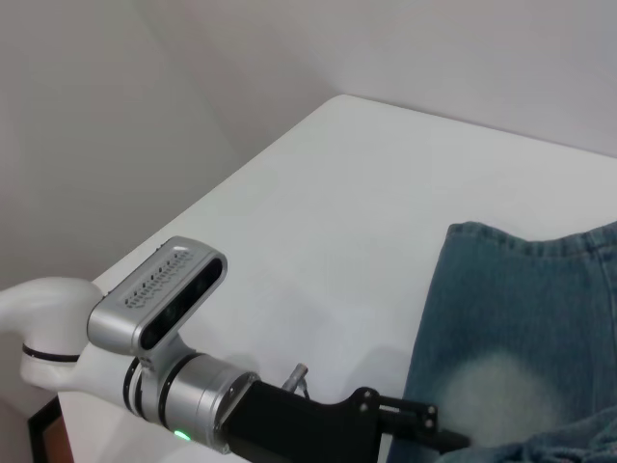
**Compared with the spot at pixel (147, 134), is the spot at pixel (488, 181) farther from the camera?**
No

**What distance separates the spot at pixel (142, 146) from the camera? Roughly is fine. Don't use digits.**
One hundred forty-five centimetres

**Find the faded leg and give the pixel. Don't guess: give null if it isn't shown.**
(521, 319)

